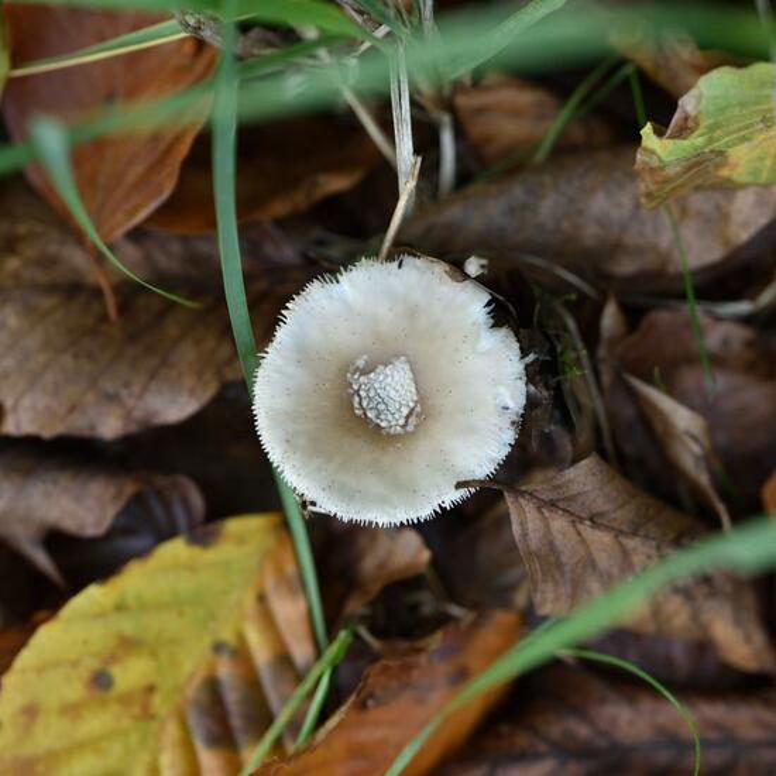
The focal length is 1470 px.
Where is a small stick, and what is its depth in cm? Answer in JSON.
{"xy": [399, 209], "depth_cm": 27.2}
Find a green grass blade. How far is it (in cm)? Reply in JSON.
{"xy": [241, 304], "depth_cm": 27.0}
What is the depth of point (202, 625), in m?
0.314
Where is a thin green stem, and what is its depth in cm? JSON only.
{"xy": [680, 254], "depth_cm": 31.6}
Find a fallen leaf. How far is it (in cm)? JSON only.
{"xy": [273, 174], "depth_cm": 33.3}
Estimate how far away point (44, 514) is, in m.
0.322
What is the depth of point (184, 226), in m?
0.319
